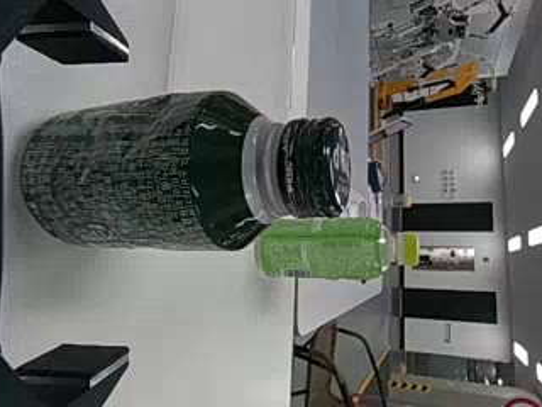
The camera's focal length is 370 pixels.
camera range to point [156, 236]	14.6 cm
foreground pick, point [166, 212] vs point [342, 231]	Point [166, 212]
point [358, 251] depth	32.6 cm
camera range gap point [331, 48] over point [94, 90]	28.9 cm
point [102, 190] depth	14.1 cm
